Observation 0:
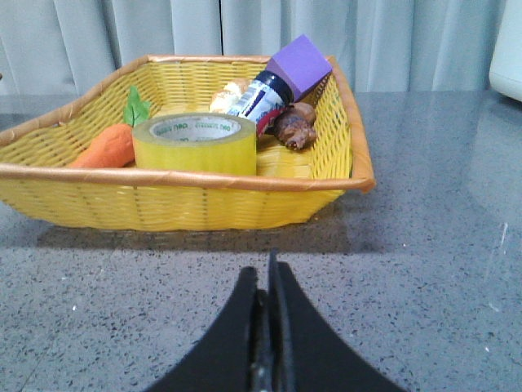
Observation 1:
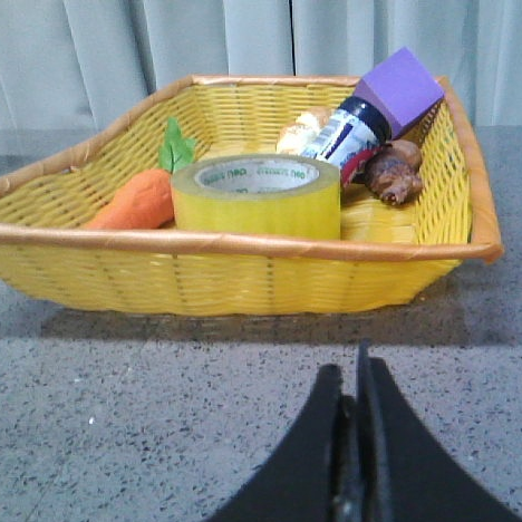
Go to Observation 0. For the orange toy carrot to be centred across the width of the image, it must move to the right.
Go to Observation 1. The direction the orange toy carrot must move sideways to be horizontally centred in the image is right.
